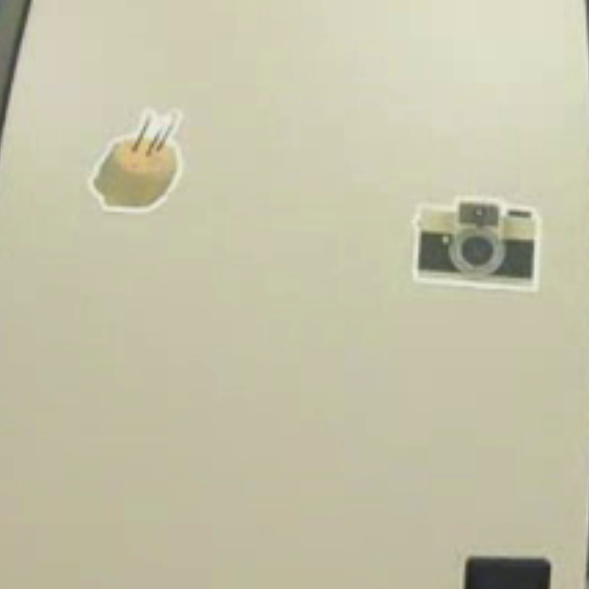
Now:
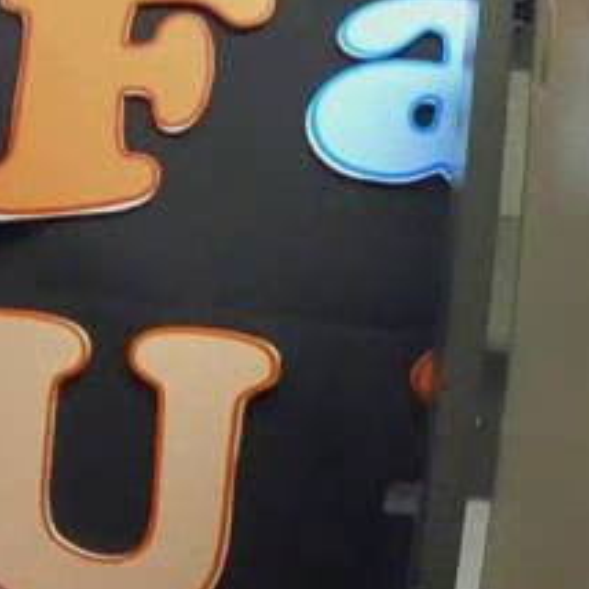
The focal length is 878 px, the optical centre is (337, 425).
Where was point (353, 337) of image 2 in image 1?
hidden
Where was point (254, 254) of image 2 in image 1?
out of view
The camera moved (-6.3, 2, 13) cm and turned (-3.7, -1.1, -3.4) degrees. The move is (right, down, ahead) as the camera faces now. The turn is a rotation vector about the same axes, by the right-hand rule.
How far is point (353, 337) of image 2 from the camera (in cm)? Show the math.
Match in image 1: hidden, so can't triangulate
Depth by eye ≈ 34.2 cm
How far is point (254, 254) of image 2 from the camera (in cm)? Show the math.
Match in image 1: out of view, so can't triangulate
Depth by eye ≈ 34.0 cm
